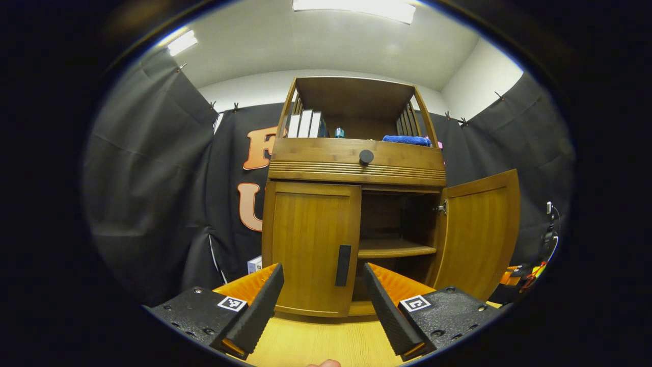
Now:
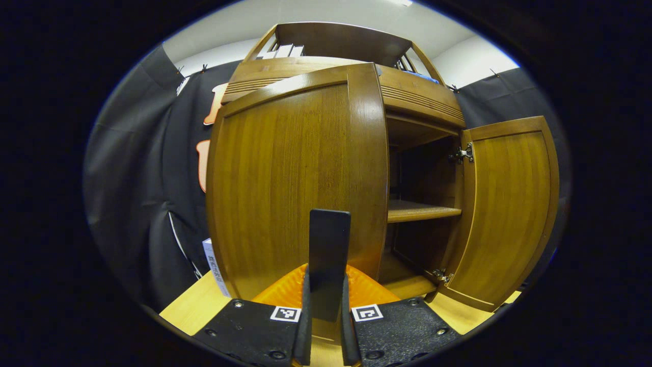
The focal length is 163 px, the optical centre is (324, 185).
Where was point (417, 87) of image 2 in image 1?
[405, 159]
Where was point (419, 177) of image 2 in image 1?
[415, 221]
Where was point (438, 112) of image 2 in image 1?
[420, 179]
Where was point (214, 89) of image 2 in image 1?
[249, 135]
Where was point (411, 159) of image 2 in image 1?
[410, 206]
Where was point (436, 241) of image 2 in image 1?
[422, 272]
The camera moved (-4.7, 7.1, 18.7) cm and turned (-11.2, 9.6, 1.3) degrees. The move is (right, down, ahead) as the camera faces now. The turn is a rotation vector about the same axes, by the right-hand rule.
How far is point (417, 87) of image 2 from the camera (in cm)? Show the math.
Match in image 1: (405, 159)
Lens distortion: too large to triangulate
Estimated depth ≈ 26.4 cm
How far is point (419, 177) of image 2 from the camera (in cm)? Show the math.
Match in image 1: (415, 221)
Lens distortion: too large to triangulate
Estimated depth ≈ 49.5 cm
